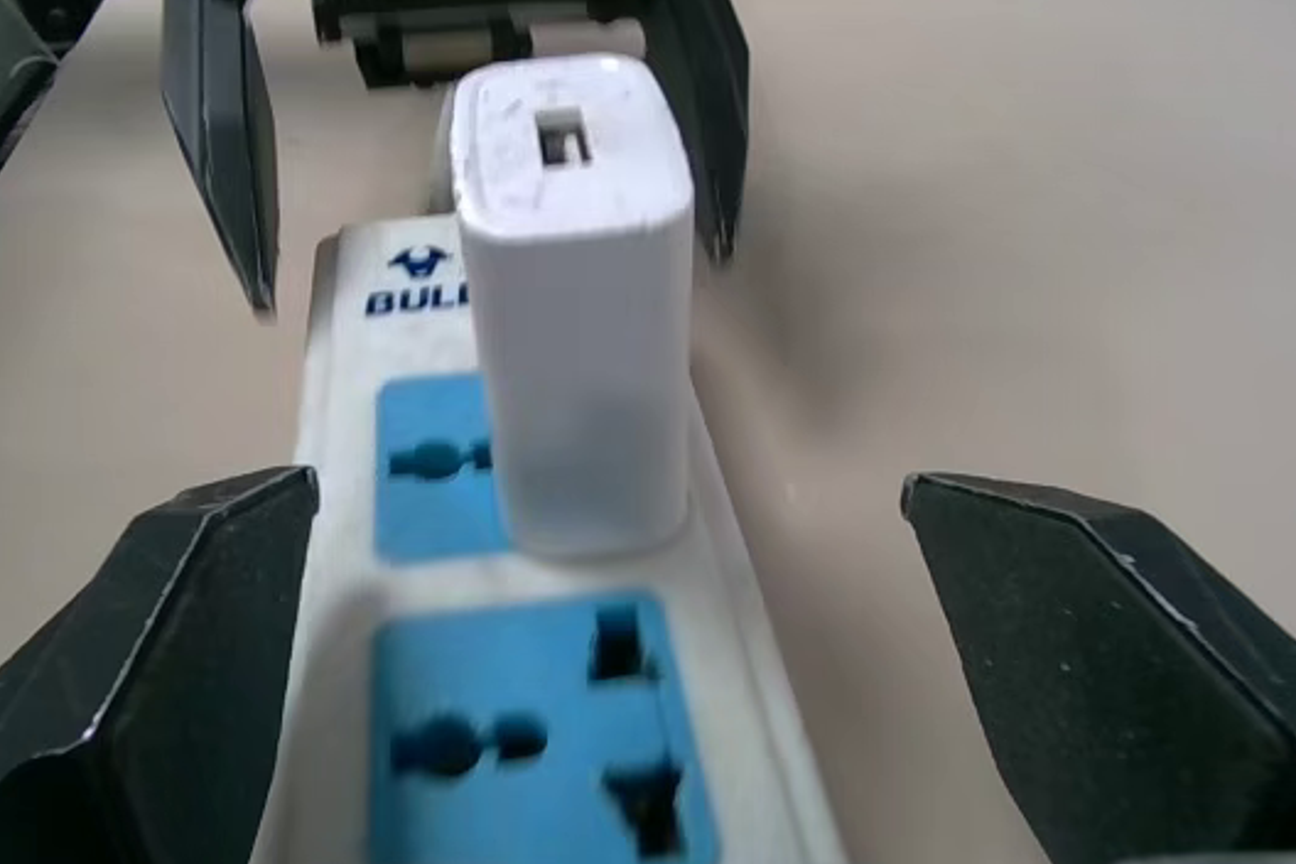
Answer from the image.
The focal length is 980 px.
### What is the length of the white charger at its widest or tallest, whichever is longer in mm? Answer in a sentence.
Measured end to end, the white charger is approximately 57 mm.

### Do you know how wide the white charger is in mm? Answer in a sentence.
Width-wise, the white charger comes in at 21 mm.

